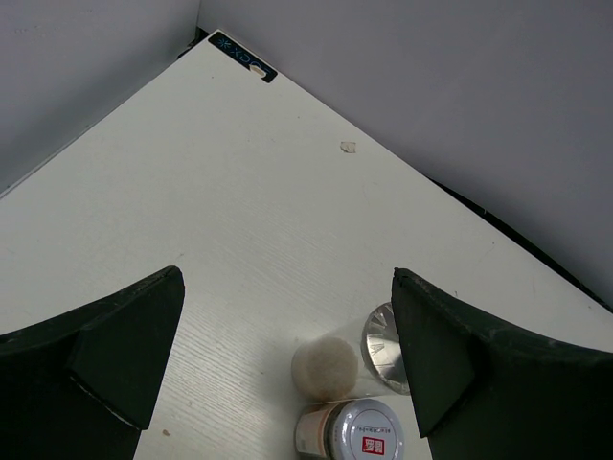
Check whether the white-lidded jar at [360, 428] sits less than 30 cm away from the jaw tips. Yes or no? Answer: yes
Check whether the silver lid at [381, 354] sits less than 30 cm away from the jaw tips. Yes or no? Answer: yes
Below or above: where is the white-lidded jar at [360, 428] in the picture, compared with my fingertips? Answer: below
